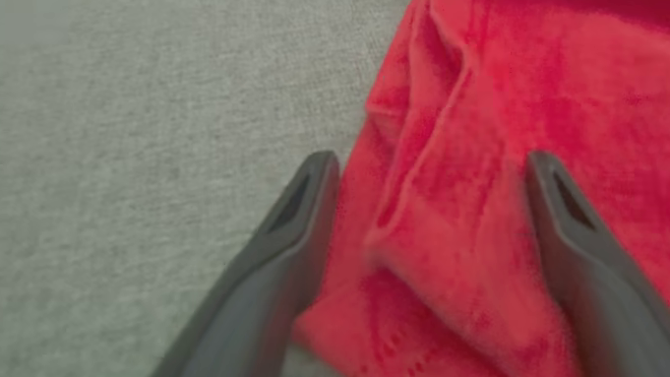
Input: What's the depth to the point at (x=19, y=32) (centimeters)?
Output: 16.0 centimeters
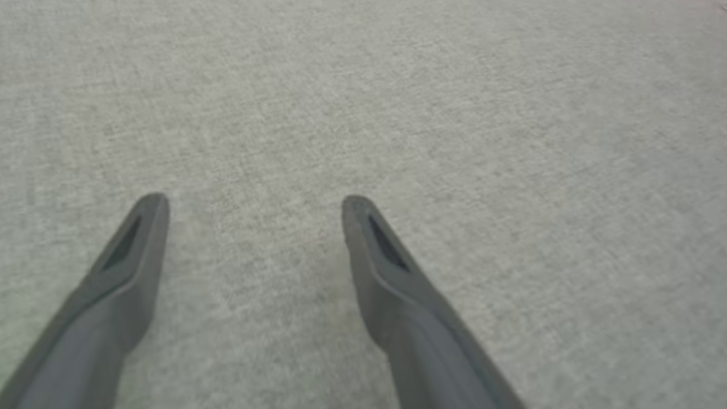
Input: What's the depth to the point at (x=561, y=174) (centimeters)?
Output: 15.6 centimeters
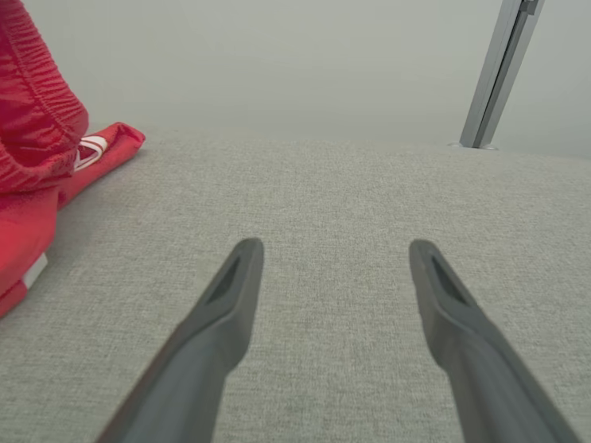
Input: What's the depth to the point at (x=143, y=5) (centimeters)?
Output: 63.2 centimeters
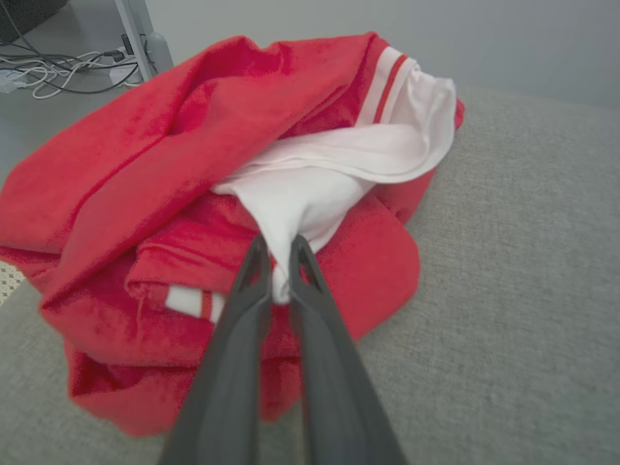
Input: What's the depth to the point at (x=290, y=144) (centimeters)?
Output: 13.6 centimeters
